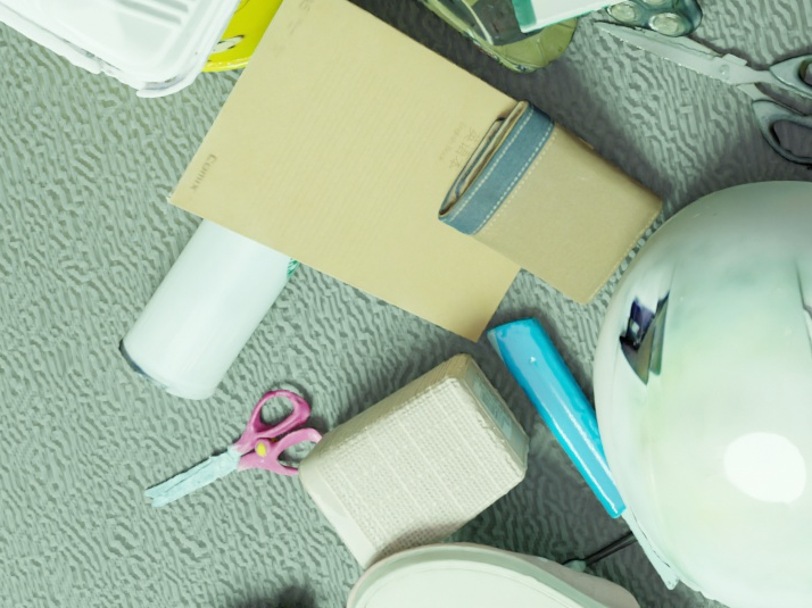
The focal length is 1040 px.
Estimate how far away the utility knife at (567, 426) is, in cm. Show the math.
Edges: (504, 323), (625, 513)
Physical span parallel to the image plane ≈ 14.5 cm
Apparent span = √((625 − 504)² + (513 − 323)²) = 225 px
Depth = focal length × physical span / apparent span = 1040 × 14.5 / 225 = 67.0 cm
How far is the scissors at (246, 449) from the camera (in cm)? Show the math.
Edges: (156, 507), (298, 393)
Physical span parallel to the image plane ≈ 12.1 cm
Apparent span = √((298 − 156)² + (507 − 393)²) = 182 px
Depth = focal length × physical span / apparent span = 1040 × 12.1 / 182 = 69.1 cm
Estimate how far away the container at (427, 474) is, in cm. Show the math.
Edges: (328, 522), (506, 404)
Physical span parallel to the image plane ≈ 13.3 cm
Apparent span = √((506 − 328)² + (522 − 404)²) = 214 px
Depth = focal length × physical span / apparent span = 1040 × 13.3 / 214 = 64.6 cm
